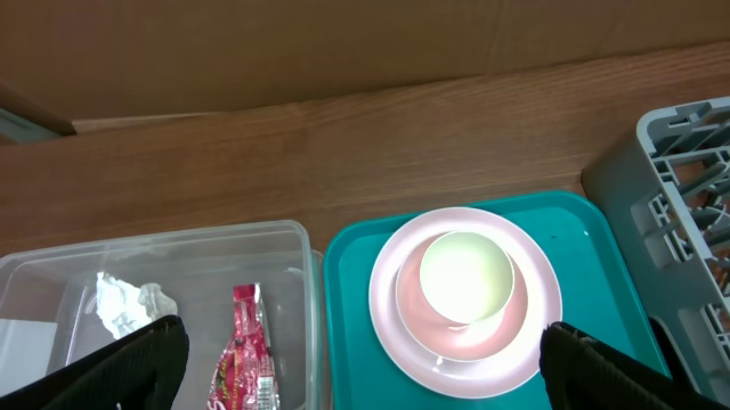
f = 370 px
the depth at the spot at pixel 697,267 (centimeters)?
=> 28.8 cm
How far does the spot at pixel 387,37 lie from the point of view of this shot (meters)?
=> 0.430 m
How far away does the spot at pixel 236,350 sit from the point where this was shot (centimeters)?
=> 36.6 cm
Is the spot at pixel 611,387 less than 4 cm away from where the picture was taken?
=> No
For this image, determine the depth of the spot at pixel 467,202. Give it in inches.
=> 16.9 in
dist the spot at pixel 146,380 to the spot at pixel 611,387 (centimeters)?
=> 9.5 cm
